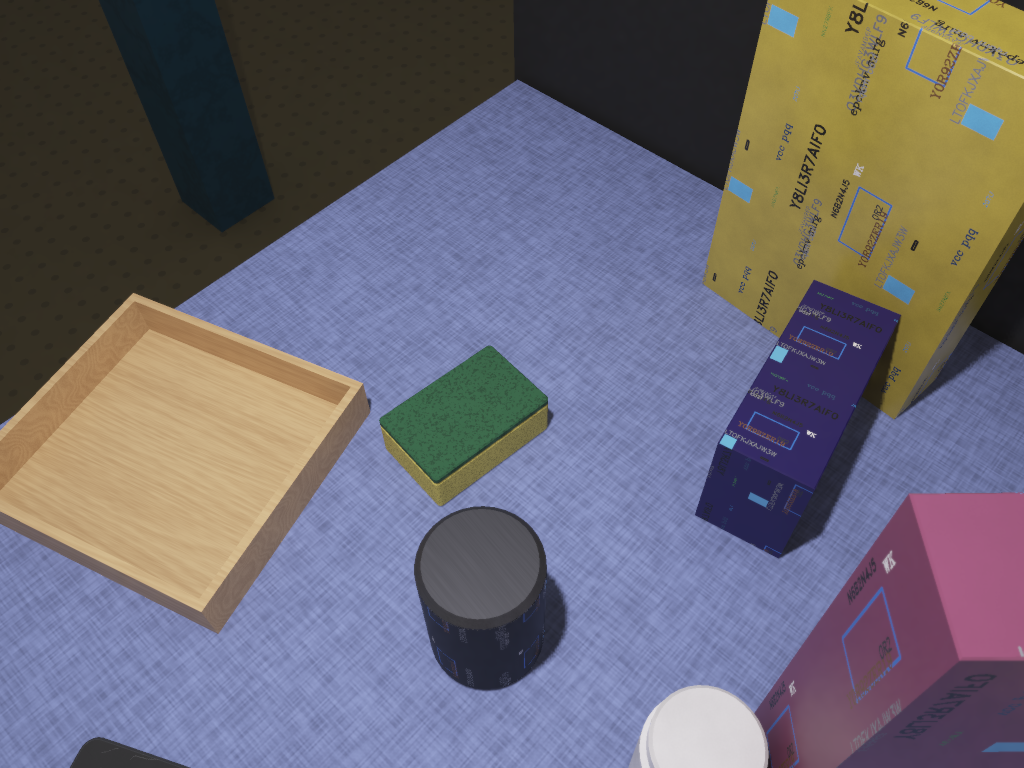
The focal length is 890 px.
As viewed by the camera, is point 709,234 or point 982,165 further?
point 709,234

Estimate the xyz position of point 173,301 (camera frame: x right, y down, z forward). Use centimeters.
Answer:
(-72.1, -17.6, 188.8)

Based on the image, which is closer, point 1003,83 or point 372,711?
point 1003,83

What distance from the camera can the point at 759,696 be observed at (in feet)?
1.81

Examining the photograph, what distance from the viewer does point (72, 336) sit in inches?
72.23

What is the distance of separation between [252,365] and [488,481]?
21.3 centimetres

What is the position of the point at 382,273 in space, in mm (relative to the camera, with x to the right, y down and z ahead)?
(-113, -96, 772)

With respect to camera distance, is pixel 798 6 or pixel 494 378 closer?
pixel 798 6

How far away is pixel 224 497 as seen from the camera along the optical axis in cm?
63.9

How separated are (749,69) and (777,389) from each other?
310 mm

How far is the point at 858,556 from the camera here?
1.995 feet

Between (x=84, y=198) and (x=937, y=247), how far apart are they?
2.02 metres

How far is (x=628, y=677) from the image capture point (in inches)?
22.10

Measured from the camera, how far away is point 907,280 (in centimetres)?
59.0

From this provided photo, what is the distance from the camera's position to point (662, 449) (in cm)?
66.1

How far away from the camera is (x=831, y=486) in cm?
64.1

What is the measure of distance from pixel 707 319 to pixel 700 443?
12.3cm
